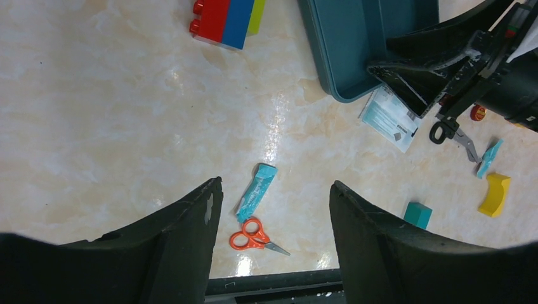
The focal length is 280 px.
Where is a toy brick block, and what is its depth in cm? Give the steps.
Pixel: (232, 31)
Opposite edges: (226, 20), (248, 25)
Span in pixels = √((248 - 226)² + (25 - 20)²) = 23 px
Physical span ≈ 1.8 cm
Distance = focal length · physical span / span in pixels = 280 · 1.8 / 23 = 21.9 cm
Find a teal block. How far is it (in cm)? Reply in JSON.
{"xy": [417, 215], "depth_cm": 41.2}
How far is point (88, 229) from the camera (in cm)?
25.6
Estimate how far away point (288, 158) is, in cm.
31.8
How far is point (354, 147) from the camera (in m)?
0.352
